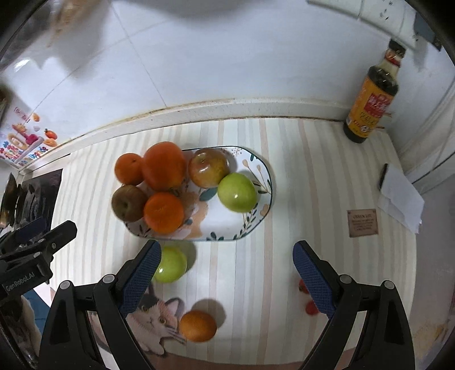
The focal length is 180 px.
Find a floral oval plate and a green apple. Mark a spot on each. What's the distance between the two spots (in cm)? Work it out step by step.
Floral oval plate: pixel (250, 225), depth ≈ 25.0 cm
Green apple: pixel (237, 192), depth ≈ 23.7 cm
Offset across the image ≈ 5.1 cm
Depth offset = 25.0 − 23.7 = 1.3 cm
Straight-line distance = √(offset across the image² + depth offset²) = √(5.1² + 1.3²) = 5.3 cm
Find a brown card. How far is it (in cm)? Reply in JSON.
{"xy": [363, 222], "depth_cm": 24.4}
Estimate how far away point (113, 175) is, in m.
0.35
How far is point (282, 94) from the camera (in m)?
0.29
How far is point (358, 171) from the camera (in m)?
0.28
